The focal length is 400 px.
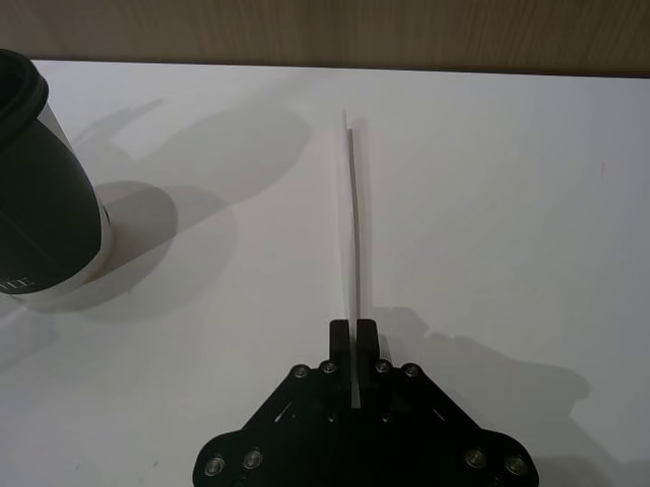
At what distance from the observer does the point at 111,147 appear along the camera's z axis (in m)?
0.281

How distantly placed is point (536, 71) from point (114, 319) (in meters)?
0.328

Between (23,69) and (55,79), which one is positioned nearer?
(23,69)

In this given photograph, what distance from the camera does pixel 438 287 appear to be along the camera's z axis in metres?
0.195

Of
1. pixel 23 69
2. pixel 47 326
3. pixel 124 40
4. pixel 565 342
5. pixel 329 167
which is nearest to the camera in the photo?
pixel 23 69

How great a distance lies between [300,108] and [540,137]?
164 mm

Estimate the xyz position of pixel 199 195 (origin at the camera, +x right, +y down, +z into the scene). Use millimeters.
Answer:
(-78, -29, 243)

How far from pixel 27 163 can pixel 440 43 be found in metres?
0.272

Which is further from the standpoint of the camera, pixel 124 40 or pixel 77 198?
pixel 124 40

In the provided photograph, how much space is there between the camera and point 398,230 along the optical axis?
21.7cm

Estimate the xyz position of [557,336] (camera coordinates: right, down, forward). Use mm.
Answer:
(102, 41, 175)

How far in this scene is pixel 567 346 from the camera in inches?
6.77

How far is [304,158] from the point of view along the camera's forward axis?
25.6cm

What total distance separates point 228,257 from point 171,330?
0.047m

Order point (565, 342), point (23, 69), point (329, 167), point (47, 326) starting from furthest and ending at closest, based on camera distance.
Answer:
point (329, 167)
point (47, 326)
point (565, 342)
point (23, 69)

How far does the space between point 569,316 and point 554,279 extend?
2.0cm

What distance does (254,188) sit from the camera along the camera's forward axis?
0.244m

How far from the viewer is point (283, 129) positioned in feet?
0.906

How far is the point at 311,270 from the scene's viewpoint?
206mm

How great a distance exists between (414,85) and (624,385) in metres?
0.227

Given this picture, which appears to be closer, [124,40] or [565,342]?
[565,342]

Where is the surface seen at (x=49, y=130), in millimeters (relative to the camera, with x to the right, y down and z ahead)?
(-115, -47, 163)

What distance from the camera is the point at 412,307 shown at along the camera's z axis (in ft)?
0.621
